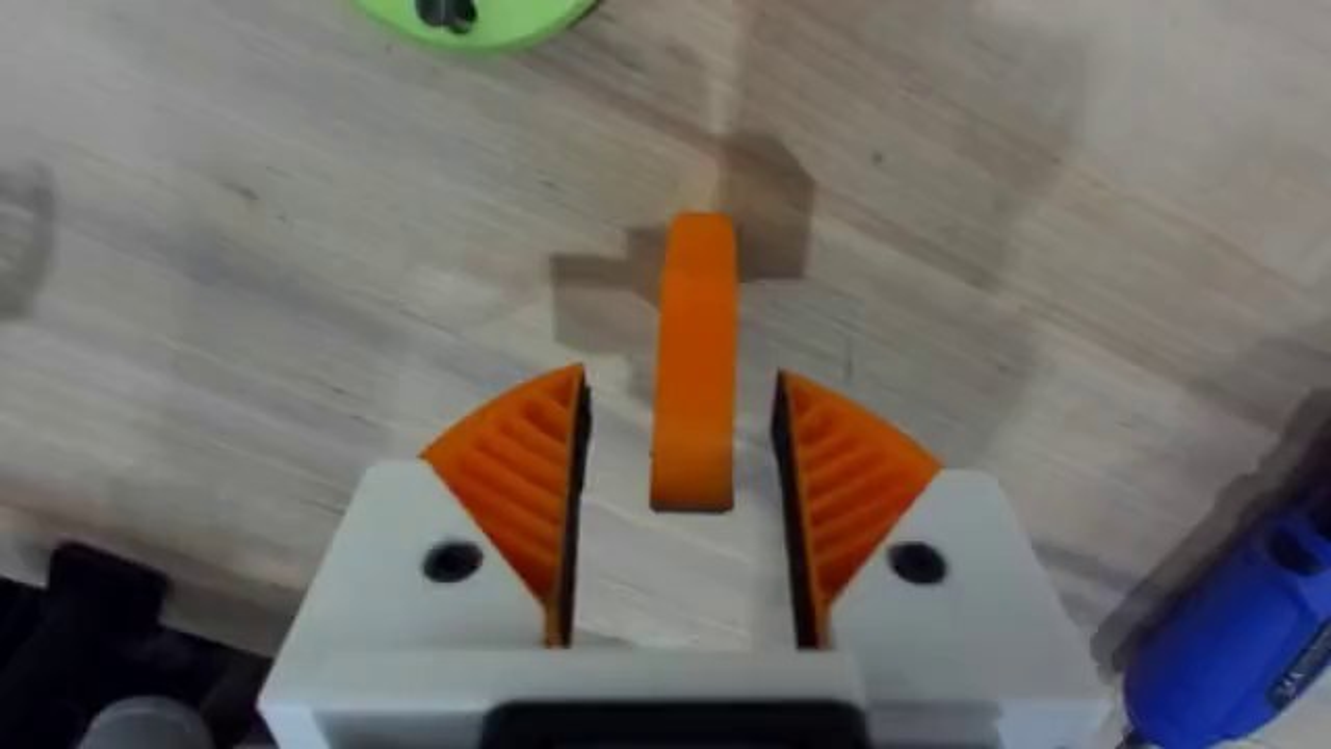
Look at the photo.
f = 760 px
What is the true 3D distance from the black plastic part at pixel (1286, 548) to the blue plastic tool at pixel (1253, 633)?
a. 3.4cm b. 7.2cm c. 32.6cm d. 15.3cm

a

